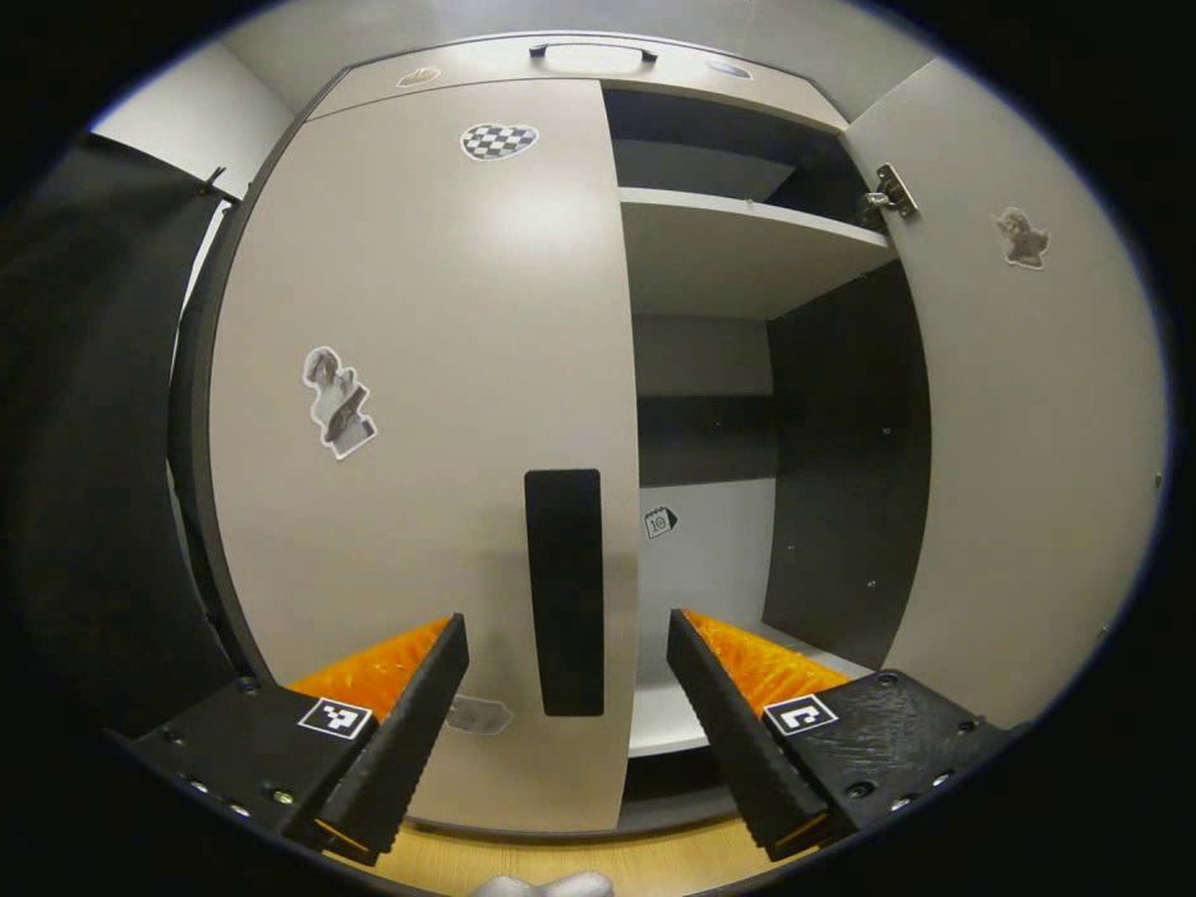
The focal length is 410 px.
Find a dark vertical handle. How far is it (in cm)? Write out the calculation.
Location: (565, 590)
Opposite edges: (532, 594), (604, 591)
Apparent size = √((604 - 532)² + (594 - 591)²) = 72 px
True size ≈ 3.2 cm
Distance = focal length × true size / apparent size = 410 × 3.2 / 72 = 18.2 cm
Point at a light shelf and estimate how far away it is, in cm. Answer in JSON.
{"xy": [746, 247], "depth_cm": 25.8}
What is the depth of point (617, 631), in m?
0.197
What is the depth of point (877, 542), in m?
0.281
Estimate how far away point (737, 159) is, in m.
0.295
